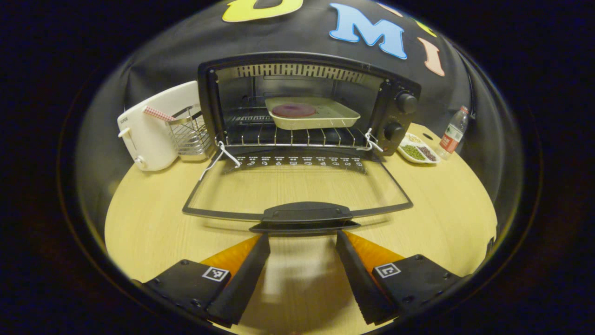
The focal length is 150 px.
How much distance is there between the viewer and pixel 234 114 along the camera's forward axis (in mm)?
261

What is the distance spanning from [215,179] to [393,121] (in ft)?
1.059

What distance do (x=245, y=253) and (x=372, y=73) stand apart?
28.1cm

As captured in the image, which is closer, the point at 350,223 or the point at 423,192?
the point at 350,223

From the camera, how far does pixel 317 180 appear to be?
0.230 meters

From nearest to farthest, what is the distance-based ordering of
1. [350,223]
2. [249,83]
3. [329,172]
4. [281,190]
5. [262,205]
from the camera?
[350,223]
[262,205]
[281,190]
[329,172]
[249,83]

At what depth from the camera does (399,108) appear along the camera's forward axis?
18.0 centimetres

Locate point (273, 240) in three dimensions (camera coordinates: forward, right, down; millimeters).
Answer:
(155, -29, 95)

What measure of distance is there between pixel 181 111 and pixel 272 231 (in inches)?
12.56

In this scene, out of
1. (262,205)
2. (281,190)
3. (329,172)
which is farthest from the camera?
(329,172)

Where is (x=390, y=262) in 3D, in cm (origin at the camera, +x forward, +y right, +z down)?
(6.9, 6.5, 7.4)

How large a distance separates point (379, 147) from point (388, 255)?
205mm

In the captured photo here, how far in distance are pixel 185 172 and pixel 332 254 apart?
11.74 inches

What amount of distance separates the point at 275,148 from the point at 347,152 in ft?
0.429

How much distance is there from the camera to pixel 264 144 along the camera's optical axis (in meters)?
0.243

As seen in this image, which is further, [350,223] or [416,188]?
[416,188]

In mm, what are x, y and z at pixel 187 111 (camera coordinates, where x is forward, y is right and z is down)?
(245, -254, -151)

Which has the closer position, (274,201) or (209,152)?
(274,201)

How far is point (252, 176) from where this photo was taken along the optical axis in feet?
0.769

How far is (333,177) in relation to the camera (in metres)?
0.236

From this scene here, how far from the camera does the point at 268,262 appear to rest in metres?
0.132

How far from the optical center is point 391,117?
0.646 ft

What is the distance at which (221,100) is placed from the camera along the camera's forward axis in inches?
7.51
